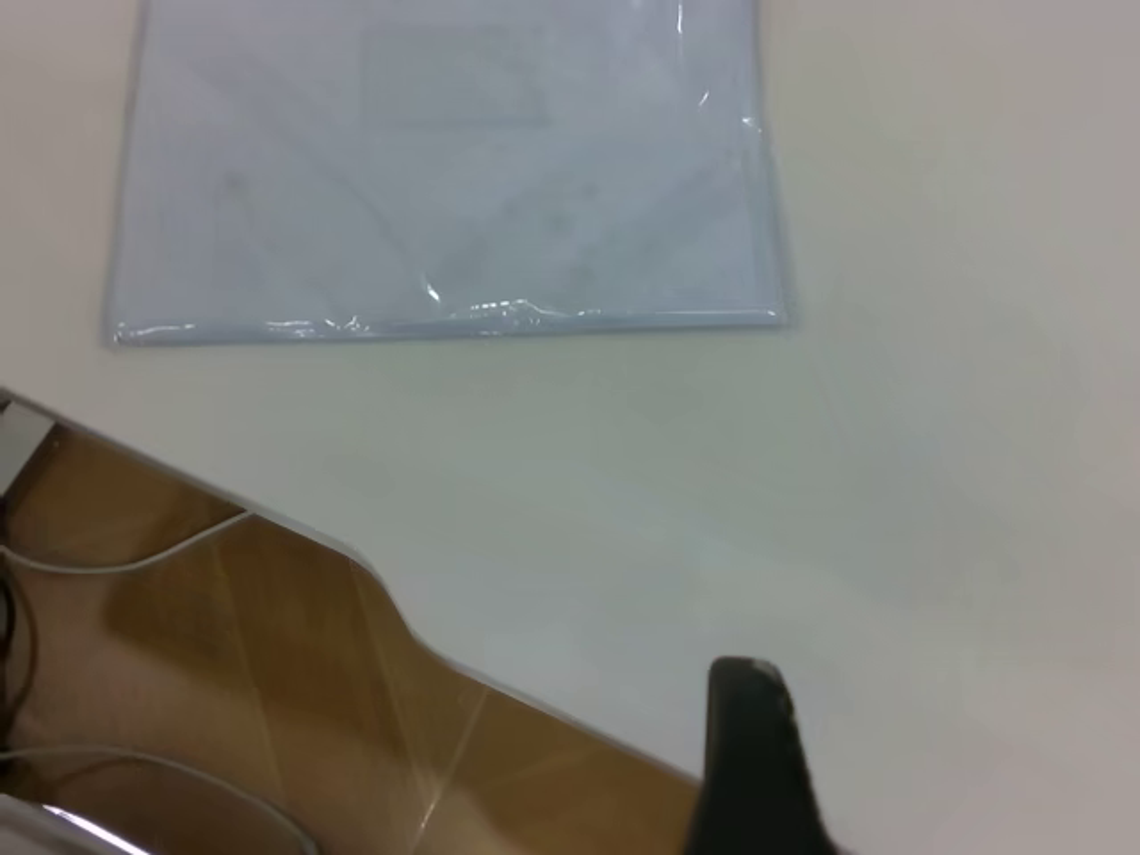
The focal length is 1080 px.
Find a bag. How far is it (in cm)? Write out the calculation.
Position in the image: (447, 161)
Edges: (122, 171), (772, 171)
Size in pixels = 772 − 122 = 650 px
Real size ≈ 31.8 cm
Distance = focal length × real size ÷ size in pixels = 1080 × 31.8 ÷ 650 = 52.8 cm
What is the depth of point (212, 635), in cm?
131.1
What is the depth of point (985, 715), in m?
0.442
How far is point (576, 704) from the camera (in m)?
0.439
